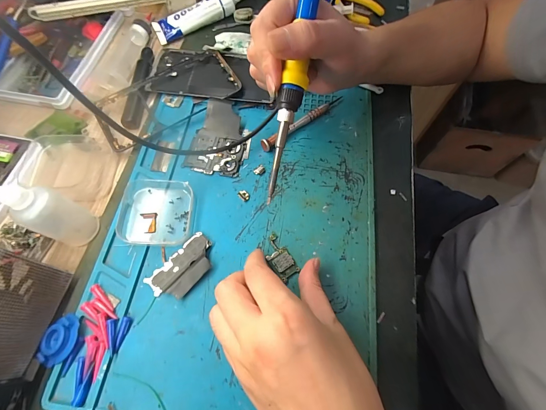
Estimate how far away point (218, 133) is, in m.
0.295
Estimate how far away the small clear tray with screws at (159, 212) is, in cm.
27.0
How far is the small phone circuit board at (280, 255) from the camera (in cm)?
25.5
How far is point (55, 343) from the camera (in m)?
0.220
